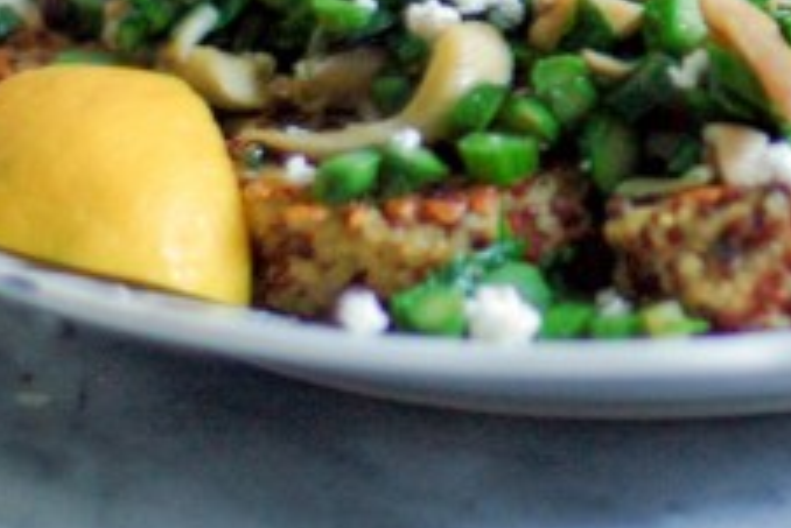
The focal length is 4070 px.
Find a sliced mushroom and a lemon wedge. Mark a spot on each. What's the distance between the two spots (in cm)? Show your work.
Sliced mushroom: pixel (425, 106), depth: about 68.3 cm
Lemon wedge: pixel (92, 180), depth: about 66.3 cm
Difference across the image: about 5.3 cm
Depth difference = 68.3 - 66.3 = 2.0 cm
Total distance = sqrt(difference across the image^2 + depth difference^2) = sqrt(5.3^2 + 2.0^2) = 5.7 cm
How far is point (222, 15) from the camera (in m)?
0.73
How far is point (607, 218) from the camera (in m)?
0.67
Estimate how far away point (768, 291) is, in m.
0.64
